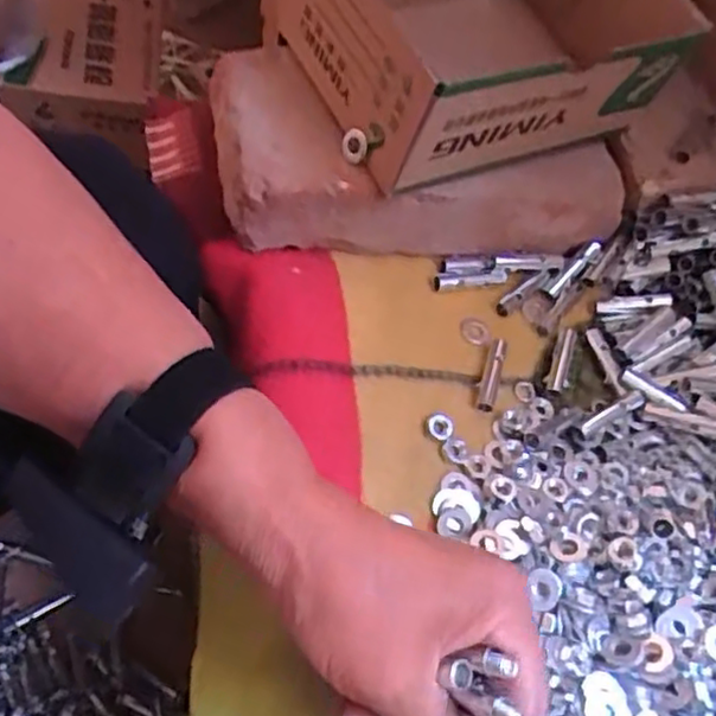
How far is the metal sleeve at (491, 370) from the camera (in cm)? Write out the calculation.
Edges: (500, 338), (482, 411)
Real span ~ 4.1 cm
Span in the image = sqrt((500 - 482)**2 + (411 - 338)**2) = 75 px
Focal length ~ 780 px
Distance = focal length * real span / span in the image = 780 * 4.1 / 75 = 42.6 cm
